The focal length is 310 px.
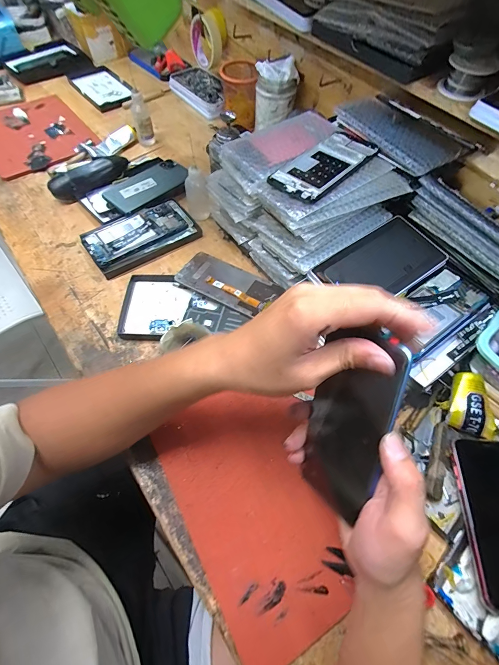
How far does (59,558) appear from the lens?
15.17 inches

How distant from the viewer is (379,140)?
1.388 ft

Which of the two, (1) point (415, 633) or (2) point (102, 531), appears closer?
(1) point (415, 633)

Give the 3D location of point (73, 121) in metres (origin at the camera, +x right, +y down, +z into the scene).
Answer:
(-0.377, -0.453, 0.670)

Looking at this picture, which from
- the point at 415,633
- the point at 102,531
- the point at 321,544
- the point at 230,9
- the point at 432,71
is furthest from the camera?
the point at 230,9

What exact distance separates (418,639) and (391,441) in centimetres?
13.5

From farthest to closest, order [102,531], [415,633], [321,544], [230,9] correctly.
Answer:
[230,9] → [102,531] → [321,544] → [415,633]

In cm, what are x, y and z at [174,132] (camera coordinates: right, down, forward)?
(-15.9, -42.3, 66.0)

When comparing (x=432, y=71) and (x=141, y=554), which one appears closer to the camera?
(x=432, y=71)

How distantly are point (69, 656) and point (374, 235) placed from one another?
0.574 m

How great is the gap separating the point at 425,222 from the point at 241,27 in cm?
51.3

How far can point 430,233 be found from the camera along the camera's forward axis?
0.437 meters

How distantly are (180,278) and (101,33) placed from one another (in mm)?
738

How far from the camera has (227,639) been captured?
27.9 cm

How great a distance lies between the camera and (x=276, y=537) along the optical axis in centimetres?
31.4

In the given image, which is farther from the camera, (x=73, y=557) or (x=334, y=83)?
(x=334, y=83)

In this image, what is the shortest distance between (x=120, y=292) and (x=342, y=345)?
36.0 centimetres

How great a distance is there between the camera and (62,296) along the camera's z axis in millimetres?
453

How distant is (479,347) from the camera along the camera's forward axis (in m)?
0.362

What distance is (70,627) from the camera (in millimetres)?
302

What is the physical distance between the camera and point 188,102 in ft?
2.262

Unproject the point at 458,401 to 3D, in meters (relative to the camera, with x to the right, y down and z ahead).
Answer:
(0.241, 0.080, 0.360)

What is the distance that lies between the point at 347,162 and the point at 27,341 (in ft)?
4.063
